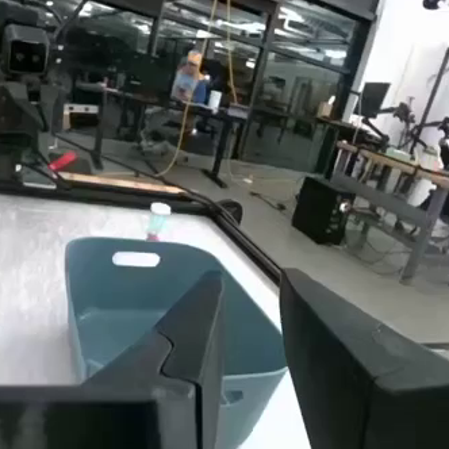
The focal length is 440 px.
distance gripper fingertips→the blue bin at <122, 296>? 34.0 centimeters
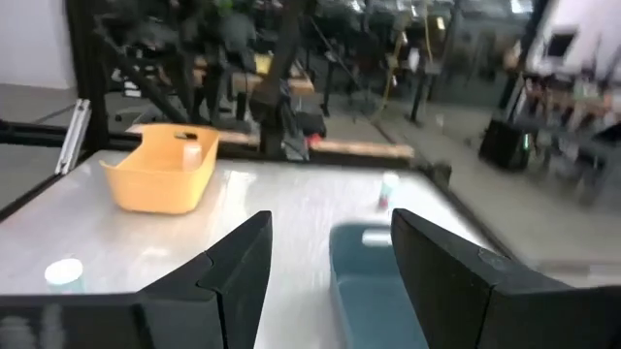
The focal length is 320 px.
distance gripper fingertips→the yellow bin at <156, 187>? 40.2 centimeters
